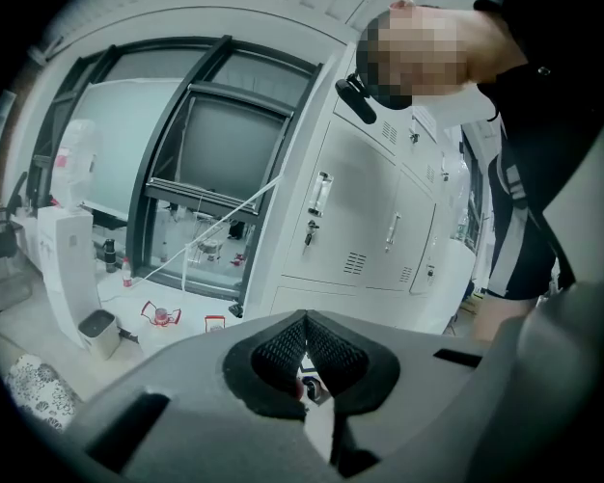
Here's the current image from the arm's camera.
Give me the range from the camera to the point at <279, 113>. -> ~90.0 cm
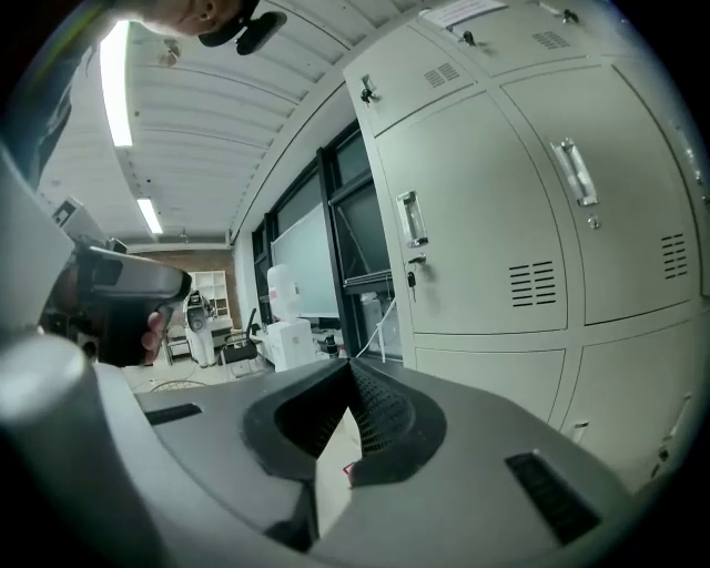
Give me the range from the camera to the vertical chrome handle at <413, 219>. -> ~30.1 cm
